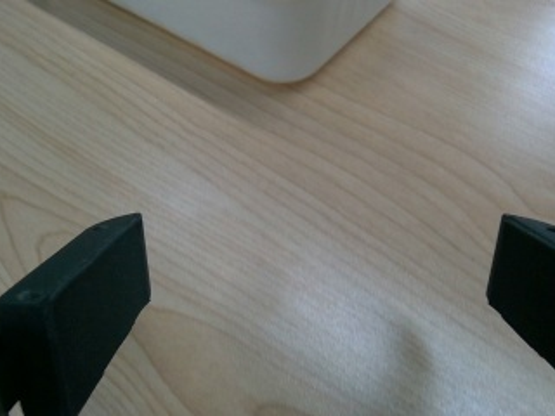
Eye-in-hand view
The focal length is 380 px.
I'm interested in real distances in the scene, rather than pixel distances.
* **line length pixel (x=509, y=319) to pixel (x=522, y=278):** 12mm
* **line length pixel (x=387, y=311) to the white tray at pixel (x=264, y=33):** 116mm
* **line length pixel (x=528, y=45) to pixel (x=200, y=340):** 226mm
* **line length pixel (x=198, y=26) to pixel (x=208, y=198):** 84mm
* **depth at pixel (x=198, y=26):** 174mm
